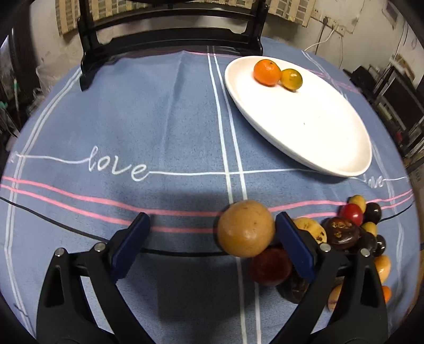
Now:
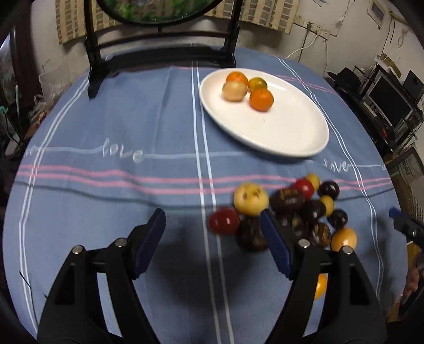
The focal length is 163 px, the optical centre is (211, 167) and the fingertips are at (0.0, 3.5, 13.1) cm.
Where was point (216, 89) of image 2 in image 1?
[244, 80]
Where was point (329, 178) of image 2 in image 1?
[370, 198]
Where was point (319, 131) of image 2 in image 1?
[361, 140]
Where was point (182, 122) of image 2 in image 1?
[202, 122]
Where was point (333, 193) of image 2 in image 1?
[376, 218]
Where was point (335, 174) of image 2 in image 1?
[373, 192]
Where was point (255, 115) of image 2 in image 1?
[293, 116]
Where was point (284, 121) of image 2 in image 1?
[325, 126]
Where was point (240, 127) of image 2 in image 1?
[281, 132]
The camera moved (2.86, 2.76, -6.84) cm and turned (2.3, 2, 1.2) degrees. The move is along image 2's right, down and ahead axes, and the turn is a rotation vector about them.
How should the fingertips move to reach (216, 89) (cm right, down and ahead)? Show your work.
Same point in image 1: (244, 80)
Lens distortion: too large to triangulate
Depth ≈ 28.7 cm
Right of the camera ≈ 1.0 cm
Down from the camera ≈ -15.0 cm
From the fingertips = (right, down, depth) − fingertips = (1.0, -15.0, 28.7) − (0.0, 3.5, 13.1) = (1.0, -18.5, 15.6) cm
Would the fingertips close on that exact spot? no
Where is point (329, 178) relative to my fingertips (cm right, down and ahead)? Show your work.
Same point in image 1: (370, 198)
Lens distortion: too large to triangulate
Depth ≈ 22.5 cm
Right of the camera ≈ 20.2 cm
Down from the camera ≈ 1.8 cm
From the fingertips = (right, down, depth) − fingertips = (20.2, 1.8, 22.5) − (0.0, 3.5, 13.1) = (20.2, -1.7, 9.4) cm
Would the fingertips close on that exact spot? no
